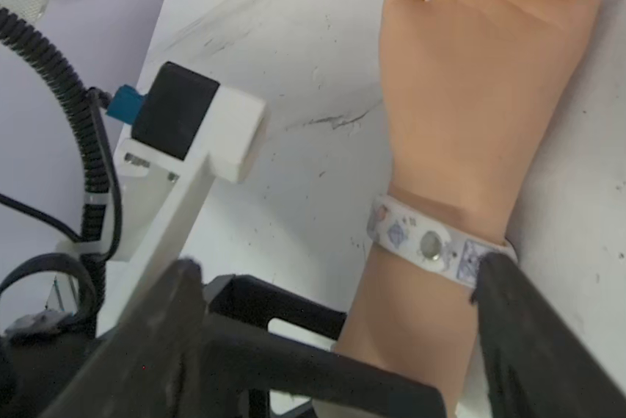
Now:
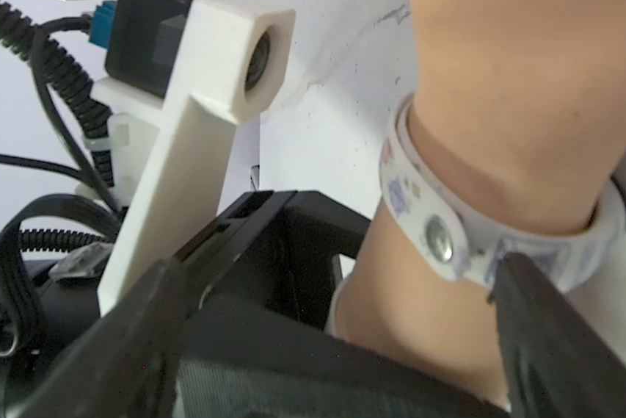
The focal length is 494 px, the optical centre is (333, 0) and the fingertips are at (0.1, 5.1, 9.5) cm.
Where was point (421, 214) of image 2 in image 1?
[418, 236]
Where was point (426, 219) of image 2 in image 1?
[422, 237]
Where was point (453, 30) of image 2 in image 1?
[425, 128]
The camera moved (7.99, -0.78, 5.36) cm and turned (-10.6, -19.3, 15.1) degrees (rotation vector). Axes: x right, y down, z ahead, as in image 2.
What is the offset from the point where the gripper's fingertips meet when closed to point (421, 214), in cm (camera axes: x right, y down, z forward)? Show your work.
In image 1: (418, 236)
Lens distortion: small
Corrected for the turn = (418, 236) rotated by (10.6, 19.3, -15.1) degrees = (648, 102)
Parallax in x = 648 - 421 = 227 px
Pixels from centre = 648 - 333 = 315 px
Depth = (focal length · move right - pixels from centre · move ahead) / parallax = (494 · 7.99 - 315 · 5.36) / 227 = (3947.06 - 1688.4) / 227 = 2258.66 / 227 = 10.0 cm
Right of the camera ≈ 1.8 cm
Down from the camera ≈ 4.0 cm
Offset = (right, down, depth) - fingertips = (1.8, 4.0, 10.0) - (0.1, 5.1, 9.5) = (1.7, -1.1, 0.5) cm
Would closing now pinch that exact spot? maybe
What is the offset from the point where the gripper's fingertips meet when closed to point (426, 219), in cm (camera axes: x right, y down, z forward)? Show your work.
In image 1: (422, 237)
Lens distortion: small
Corrected for the turn = (422, 237) rotated by (10.6, 19.3, -15.1) degrees = (653, 103)
Parallax in x = 653 - 426 = 227 px
Pixels from centre = 653 - 333 = 320 px
Depth = (focal length · move right - pixels from centre · move ahead) / parallax = (494 · 7.99 - 320 · 5.36) / 227 = (3947.06 - 1715.2) / 227 = 2231.86 / 227 = 9.8 cm
Right of the camera ≈ 1.9 cm
Down from the camera ≈ 4.0 cm
Offset = (right, down, depth) - fingertips = (1.9, 4.0, 9.8) - (0.1, 5.1, 9.5) = (1.8, -1.1, 0.3) cm
Would closing now pinch that exact spot? maybe
